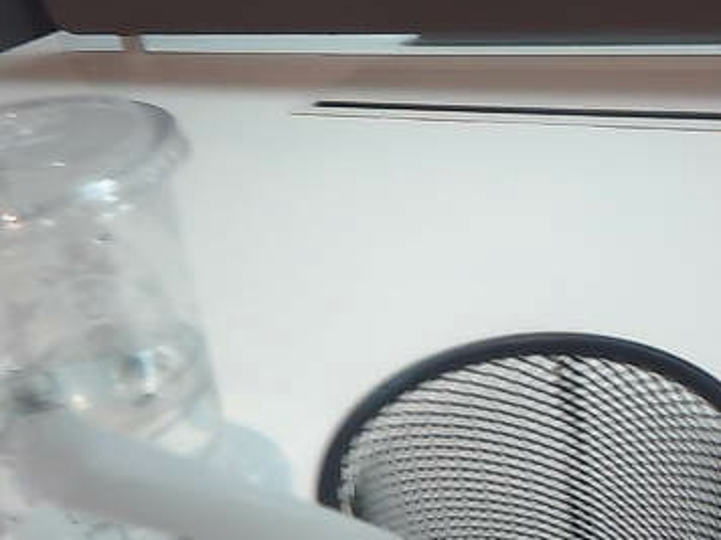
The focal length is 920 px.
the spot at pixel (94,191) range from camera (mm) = 223
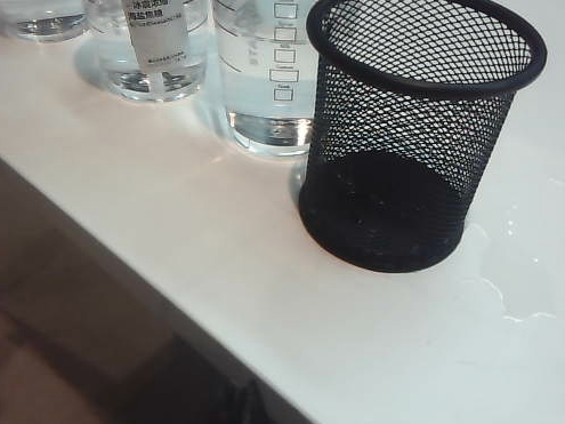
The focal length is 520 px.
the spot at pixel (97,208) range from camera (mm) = 259
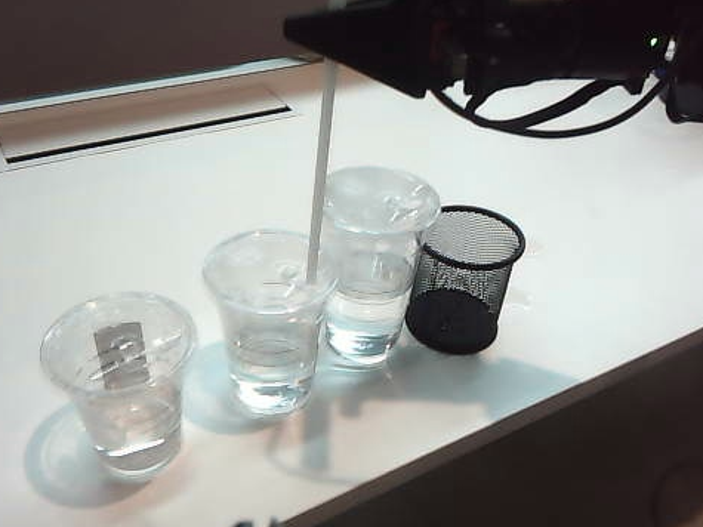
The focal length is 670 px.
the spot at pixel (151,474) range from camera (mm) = 468
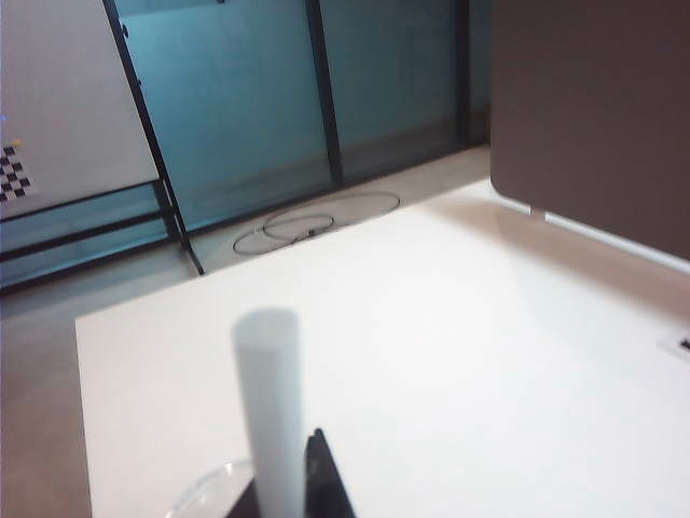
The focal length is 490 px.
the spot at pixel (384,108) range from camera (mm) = 3001
